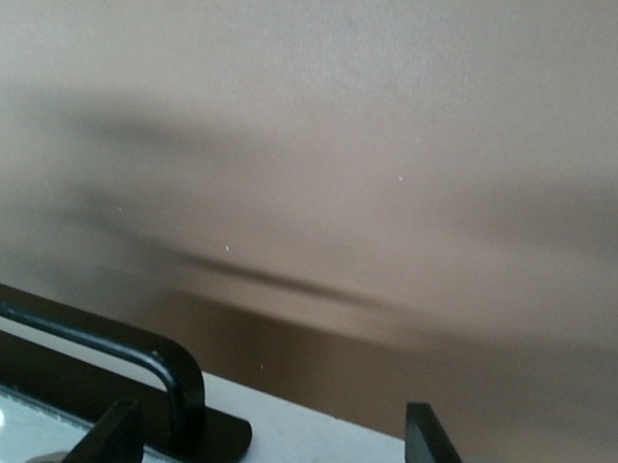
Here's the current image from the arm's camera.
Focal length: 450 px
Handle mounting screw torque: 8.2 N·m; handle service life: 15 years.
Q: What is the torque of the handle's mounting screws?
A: 8.2 N·m
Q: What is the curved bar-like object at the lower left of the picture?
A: A handle
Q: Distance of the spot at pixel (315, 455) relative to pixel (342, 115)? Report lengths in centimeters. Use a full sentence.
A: The distance separating pixel (342, 115) and the spot at pixel (315, 455) is roughly 17.8 centimetres.
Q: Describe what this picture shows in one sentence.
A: A close view of a smooth, slightly shiny brownish-grey surface with blurry reflections, with a black handle on a pale surface at the lower left and dark gripper fingertips at the bottom edge.
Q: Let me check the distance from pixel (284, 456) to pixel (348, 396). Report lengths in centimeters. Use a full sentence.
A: A straight line from pixel (284, 456) to pixel (348, 396) would be 14.8 centimetres long.
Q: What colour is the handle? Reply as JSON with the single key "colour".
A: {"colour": "black"}
